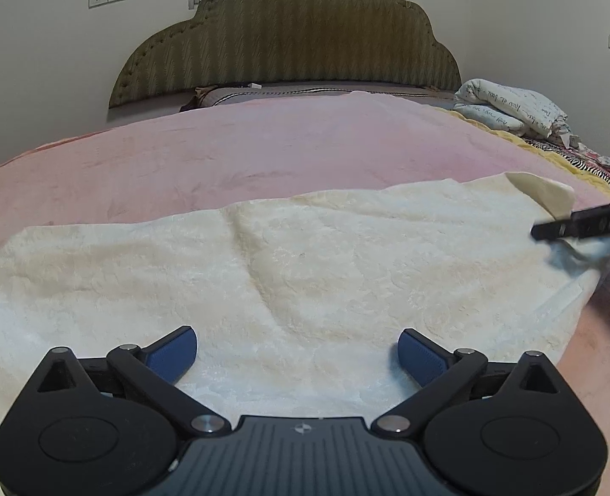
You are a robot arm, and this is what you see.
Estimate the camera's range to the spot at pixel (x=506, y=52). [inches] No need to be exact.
about 58 inches
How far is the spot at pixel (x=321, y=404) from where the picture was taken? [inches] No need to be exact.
about 5 inches
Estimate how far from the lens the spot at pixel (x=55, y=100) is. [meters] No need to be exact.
about 0.91 meters
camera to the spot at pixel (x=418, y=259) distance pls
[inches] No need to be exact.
about 8 inches
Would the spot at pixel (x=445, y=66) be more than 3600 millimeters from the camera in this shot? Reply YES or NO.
NO
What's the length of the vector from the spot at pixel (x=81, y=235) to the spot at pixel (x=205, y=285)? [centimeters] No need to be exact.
about 10 centimeters
